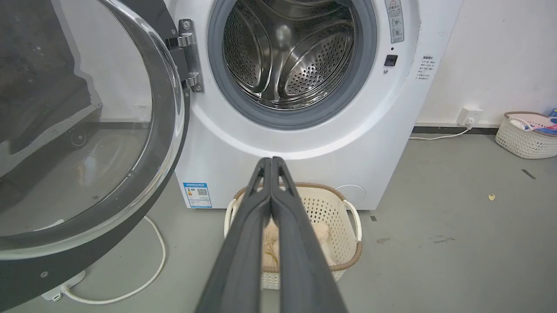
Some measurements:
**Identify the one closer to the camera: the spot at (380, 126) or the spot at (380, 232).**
the spot at (380, 126)

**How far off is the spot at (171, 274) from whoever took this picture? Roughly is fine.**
54 cm

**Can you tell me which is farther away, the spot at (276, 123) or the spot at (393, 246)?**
the spot at (393, 246)

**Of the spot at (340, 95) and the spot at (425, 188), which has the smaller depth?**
the spot at (340, 95)

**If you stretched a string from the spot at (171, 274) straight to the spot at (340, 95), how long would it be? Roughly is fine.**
61 cm

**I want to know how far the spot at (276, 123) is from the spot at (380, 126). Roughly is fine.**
25 cm

